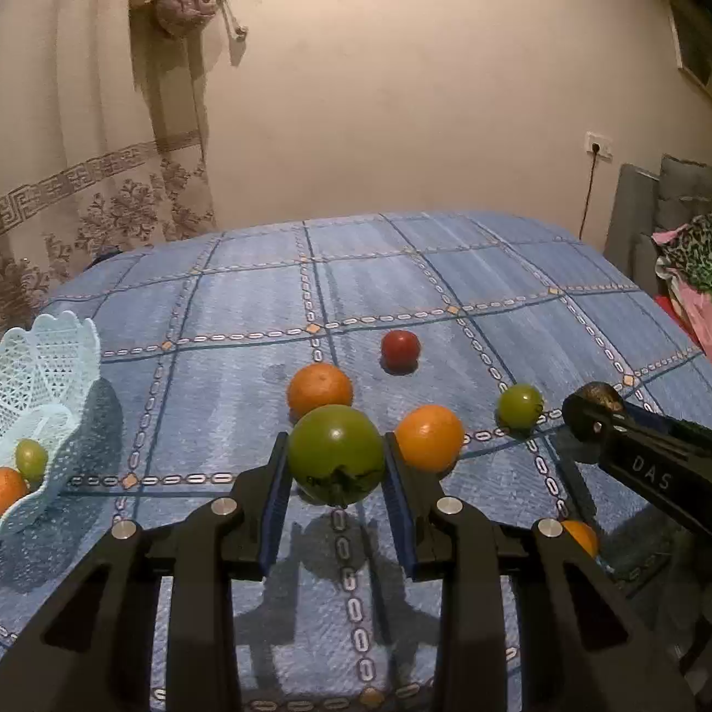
**Question:** open gripper how much for the green fruit seen at (336, 453)?
**Answer:** 3.1 cm.

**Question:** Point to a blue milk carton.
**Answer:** This photo doesn't show any blue milk carton.

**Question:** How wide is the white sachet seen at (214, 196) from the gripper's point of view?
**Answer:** No white sachet in view, so I can't say.

